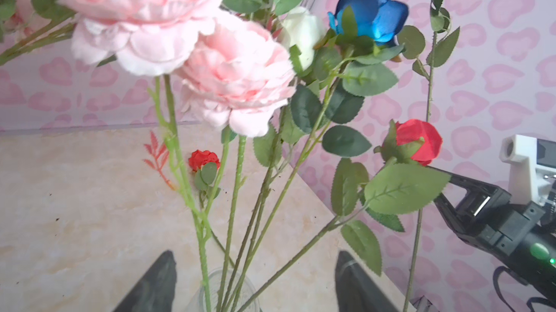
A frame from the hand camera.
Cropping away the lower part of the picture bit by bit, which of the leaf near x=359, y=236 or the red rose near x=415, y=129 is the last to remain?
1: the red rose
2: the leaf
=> 1
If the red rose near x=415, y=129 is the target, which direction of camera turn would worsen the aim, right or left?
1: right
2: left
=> 2
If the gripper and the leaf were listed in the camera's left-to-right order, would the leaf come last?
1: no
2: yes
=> 2
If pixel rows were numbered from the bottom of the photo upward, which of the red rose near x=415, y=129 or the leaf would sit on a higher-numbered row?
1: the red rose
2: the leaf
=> 1
